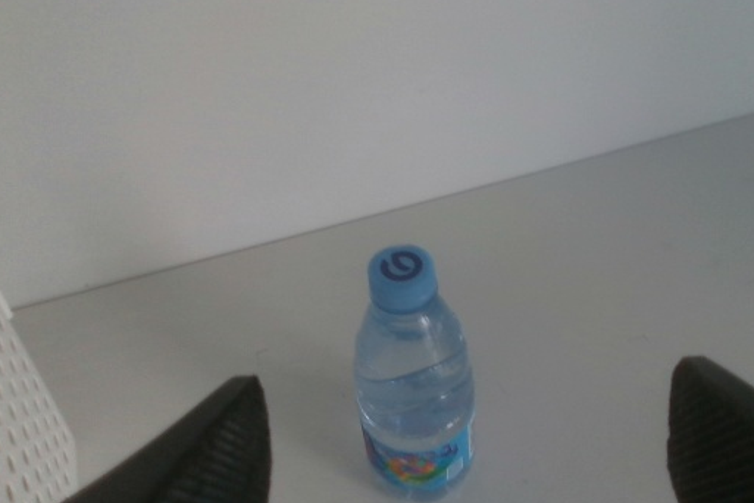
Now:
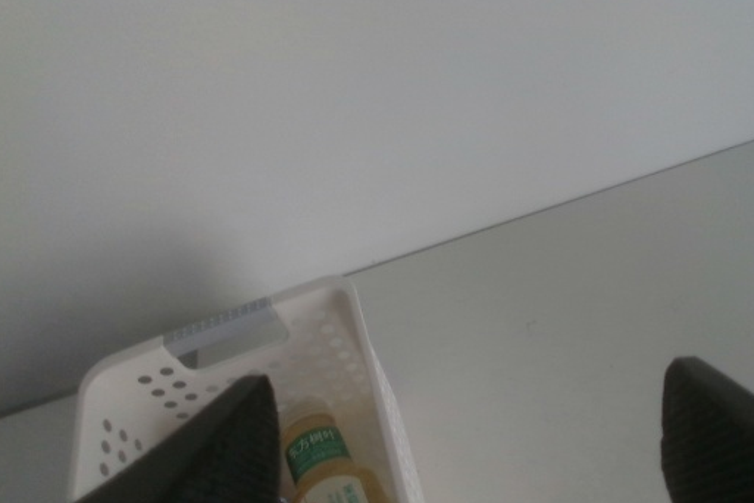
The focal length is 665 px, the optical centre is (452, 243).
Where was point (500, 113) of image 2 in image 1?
[208, 96]
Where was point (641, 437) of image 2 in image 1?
[331, 452]
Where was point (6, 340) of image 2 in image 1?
out of view
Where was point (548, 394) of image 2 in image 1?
hidden
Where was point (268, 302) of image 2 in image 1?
out of view
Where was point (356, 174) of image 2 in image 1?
[23, 147]
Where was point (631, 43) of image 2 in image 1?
[351, 40]
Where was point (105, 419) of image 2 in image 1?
out of view
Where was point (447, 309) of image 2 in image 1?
[137, 322]
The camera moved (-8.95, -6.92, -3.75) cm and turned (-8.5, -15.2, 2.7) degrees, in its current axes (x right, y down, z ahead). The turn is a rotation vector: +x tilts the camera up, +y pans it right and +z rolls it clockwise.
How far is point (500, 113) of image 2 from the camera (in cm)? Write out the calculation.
Same point in image 1: (208, 96)
Lens distortion: small
Corrected for the turn = (208, 96) rotated by (8.5, 15.2, -2.7) degrees = (380, 8)
Disparity in x = 380 − 500 = -120 px
Pixels from centre = 380 − 452 = -72 px
Depth = (focal length × move right − pixels from centre × move ahead) / disparity = (665 × (-8.95) − (-72) × (-3.75)) / (-120) = (-5951.75 − 270) / (-120) = -6221.75 / (-120) = 51.8 cm
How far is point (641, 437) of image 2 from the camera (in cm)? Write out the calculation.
Same point in image 1: (331, 452)
Lens distortion: small
Corrected for the turn = (331, 452) rotated by (8.5, 15.2, -2.7) degrees = (517, 347)
Disparity in x = 517 − 641 = -124 px
Pixels from centre = 517 − 452 = 65 px
Depth = (focal length × move right − pixels from centre × move ahead) / disparity = (665 × (-8.95) − 65 × (-3.75)) / (-124) = (-5951.75 − (-243.75)) / (-124) = -5708 / (-124) = 46.0 cm
